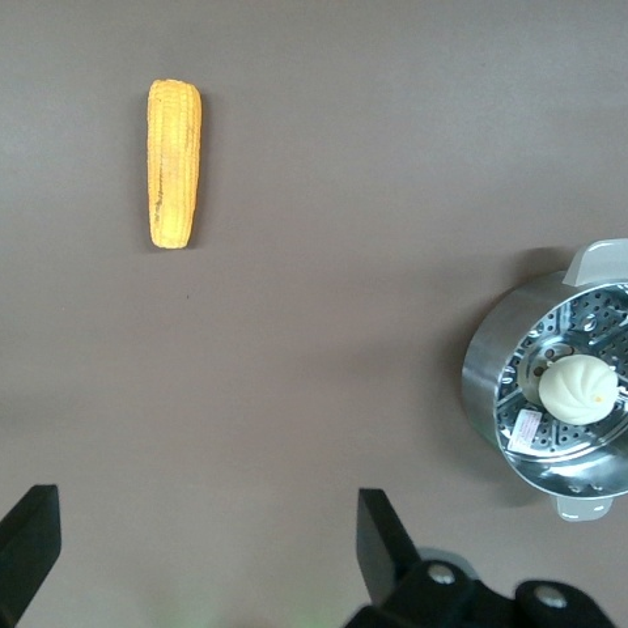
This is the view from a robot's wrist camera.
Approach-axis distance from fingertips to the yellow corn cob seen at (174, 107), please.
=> 31.5 cm
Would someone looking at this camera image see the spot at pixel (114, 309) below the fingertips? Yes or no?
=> No
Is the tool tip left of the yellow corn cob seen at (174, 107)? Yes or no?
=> No
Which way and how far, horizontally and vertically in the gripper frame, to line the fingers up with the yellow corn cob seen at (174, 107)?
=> Left by 5.1 cm, up by 21.1 cm
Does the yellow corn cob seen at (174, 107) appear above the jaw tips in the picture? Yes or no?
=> Yes
